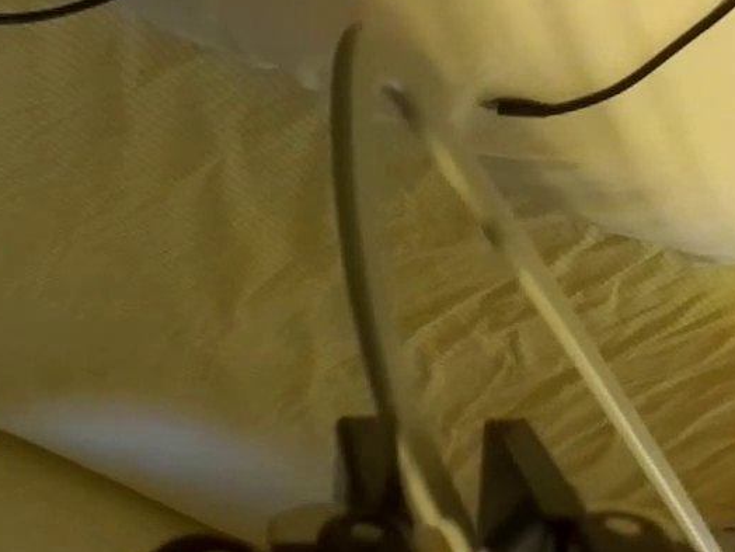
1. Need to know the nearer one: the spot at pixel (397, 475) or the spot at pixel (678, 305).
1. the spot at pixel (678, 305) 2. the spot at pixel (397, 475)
2
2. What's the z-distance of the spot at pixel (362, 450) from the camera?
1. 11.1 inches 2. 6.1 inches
2
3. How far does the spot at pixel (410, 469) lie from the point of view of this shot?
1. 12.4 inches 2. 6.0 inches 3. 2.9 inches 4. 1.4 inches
2
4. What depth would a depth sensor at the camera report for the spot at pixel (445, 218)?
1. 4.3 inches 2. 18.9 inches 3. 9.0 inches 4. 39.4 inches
4
